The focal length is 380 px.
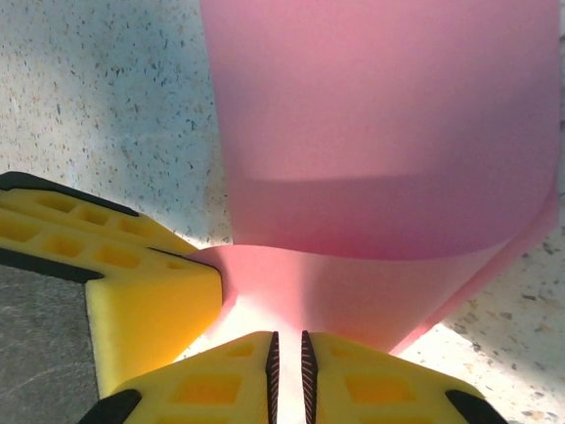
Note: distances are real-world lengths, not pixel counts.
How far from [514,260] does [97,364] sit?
96 millimetres

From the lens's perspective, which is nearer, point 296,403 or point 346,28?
point 346,28

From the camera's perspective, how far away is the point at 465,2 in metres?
0.081

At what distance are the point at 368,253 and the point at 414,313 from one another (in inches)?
0.78

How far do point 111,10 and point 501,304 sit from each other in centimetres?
17.5

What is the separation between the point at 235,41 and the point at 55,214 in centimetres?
7.4

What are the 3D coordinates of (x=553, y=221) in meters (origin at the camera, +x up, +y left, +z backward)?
(-0.002, -0.058, -0.080)

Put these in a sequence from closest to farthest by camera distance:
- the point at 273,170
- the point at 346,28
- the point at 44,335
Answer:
1. the point at 44,335
2. the point at 346,28
3. the point at 273,170

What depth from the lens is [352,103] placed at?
4.01 inches

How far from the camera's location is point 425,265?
9.7 centimetres

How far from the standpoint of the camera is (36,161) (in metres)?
0.233

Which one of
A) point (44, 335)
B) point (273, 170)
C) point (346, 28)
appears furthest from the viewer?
point (273, 170)

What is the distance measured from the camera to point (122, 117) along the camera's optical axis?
16.7 centimetres

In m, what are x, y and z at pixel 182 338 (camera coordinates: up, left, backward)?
(-0.033, 0.026, -0.100)

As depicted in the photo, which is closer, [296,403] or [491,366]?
[491,366]

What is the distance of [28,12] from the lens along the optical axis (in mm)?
200

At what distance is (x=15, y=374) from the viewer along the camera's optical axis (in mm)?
79

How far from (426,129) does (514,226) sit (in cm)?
2.9

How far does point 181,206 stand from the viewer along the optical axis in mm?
156

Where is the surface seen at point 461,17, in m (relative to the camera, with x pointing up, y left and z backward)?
(0.043, -0.039, -0.082)

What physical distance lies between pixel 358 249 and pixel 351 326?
23 mm

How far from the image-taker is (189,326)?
0.333 ft

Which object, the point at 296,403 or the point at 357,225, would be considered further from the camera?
the point at 296,403
